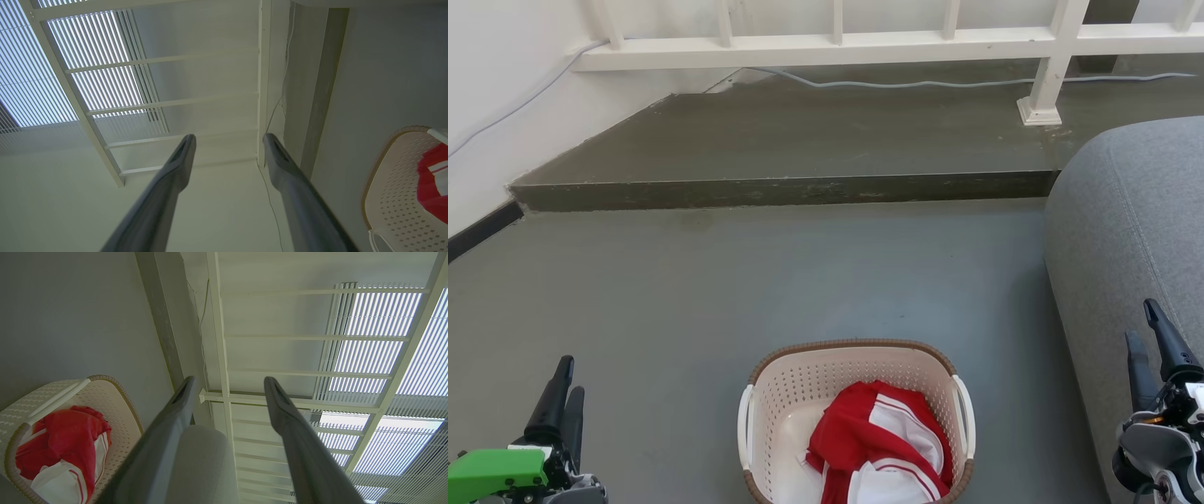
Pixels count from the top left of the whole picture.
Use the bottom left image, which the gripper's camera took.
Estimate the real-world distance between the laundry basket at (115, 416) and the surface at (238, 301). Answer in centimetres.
about 75.0 centimetres
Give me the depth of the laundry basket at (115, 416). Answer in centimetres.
about 45.1 centimetres
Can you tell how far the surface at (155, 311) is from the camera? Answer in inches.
about 27.1 inches
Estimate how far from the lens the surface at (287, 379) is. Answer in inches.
about 39.3 inches
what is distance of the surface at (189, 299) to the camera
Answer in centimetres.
about 87.1 centimetres
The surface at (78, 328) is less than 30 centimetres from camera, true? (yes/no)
no
